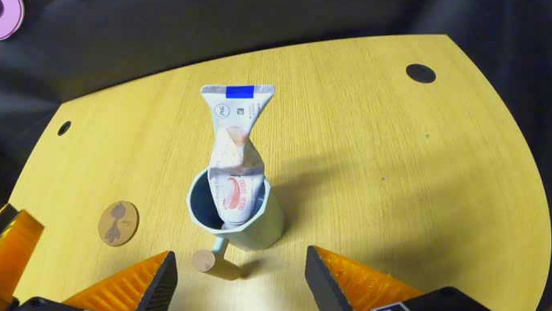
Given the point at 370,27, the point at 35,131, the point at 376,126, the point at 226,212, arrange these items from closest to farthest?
the point at 226,212 → the point at 376,126 → the point at 370,27 → the point at 35,131

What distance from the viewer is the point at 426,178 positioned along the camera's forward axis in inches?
10.95

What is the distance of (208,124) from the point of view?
1.365 ft

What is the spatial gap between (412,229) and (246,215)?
183 mm

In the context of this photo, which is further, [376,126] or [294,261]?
[376,126]

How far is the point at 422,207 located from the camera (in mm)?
259

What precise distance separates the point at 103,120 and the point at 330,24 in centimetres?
57.1

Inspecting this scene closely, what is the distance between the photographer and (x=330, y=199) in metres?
0.294

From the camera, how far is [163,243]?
11.75 inches

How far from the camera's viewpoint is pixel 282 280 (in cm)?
24.7

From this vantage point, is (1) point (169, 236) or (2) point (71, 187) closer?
(1) point (169, 236)

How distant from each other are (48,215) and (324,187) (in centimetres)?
54.5

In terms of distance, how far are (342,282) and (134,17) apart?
59.3 cm

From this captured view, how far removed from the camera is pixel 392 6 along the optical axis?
1.377 feet

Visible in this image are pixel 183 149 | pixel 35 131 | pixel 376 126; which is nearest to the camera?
pixel 376 126

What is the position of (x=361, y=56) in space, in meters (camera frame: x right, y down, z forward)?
(0.168, -0.205, 0.439)

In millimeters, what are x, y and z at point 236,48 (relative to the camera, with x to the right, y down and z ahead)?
(-81, -264, 519)

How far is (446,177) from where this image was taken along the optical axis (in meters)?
0.271

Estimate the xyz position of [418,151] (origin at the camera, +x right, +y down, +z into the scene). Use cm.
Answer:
(18.6, -0.4, 30.2)

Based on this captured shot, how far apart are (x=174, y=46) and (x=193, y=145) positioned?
0.290 m

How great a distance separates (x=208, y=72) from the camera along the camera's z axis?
51.8cm

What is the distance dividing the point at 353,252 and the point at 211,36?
0.511m

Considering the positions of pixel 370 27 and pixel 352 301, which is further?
pixel 370 27
